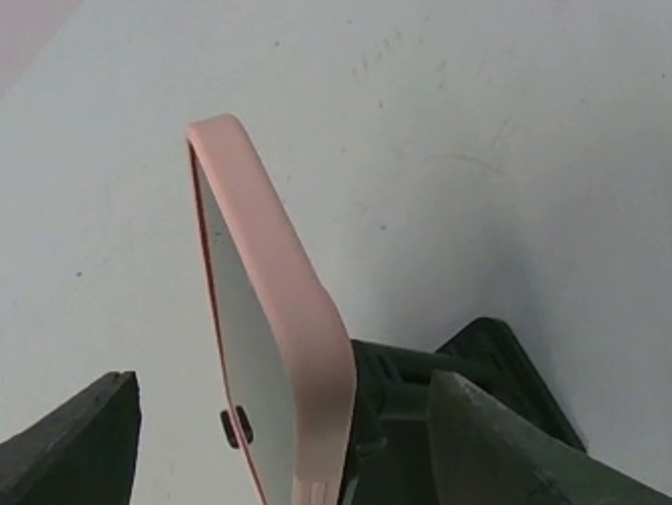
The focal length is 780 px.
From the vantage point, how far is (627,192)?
28.9cm

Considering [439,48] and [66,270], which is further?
[66,270]

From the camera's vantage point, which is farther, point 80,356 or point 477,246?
point 80,356

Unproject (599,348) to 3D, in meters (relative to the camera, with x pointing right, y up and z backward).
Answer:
(0.094, -0.034, -0.283)

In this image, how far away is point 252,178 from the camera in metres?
0.159

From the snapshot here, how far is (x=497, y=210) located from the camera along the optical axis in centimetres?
32.4

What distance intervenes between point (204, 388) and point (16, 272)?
27.1 centimetres

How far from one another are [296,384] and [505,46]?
0.789 ft

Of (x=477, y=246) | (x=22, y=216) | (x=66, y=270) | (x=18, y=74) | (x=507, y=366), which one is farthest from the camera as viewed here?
(x=18, y=74)

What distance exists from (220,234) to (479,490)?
8.2cm

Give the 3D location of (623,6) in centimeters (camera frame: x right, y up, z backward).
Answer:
(10.8, 9.2, -30.6)

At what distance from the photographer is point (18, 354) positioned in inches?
23.00

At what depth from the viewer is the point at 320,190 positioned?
1.301ft

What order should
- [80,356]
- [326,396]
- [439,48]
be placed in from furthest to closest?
[80,356]
[439,48]
[326,396]

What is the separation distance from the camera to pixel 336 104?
401 millimetres

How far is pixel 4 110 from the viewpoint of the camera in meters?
0.689

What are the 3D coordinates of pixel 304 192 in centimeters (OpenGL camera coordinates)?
(-1.7, 3.0, -40.4)

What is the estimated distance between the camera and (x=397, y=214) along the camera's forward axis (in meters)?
0.359

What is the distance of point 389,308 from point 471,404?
229mm

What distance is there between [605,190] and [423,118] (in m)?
0.096

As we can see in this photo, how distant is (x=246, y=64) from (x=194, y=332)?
158 millimetres

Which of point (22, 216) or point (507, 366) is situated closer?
point (507, 366)

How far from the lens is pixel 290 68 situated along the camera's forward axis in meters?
0.432
